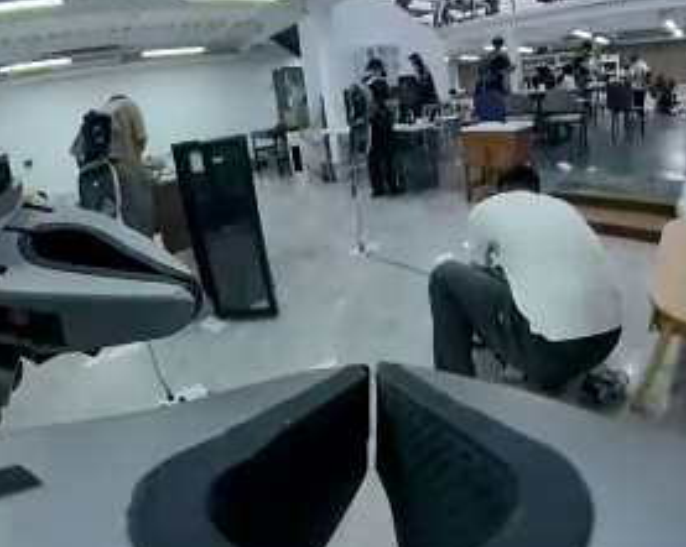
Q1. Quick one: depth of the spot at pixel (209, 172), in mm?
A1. 1926 millimeters

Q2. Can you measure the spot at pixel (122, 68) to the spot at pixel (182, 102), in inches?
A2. 40.8 inches

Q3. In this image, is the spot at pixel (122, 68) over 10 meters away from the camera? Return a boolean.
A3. false

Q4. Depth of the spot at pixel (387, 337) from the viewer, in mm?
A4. 1927 millimeters

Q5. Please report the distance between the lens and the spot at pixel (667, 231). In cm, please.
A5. 136.5 centimeters

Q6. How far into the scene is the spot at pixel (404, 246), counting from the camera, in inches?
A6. 115.0 inches

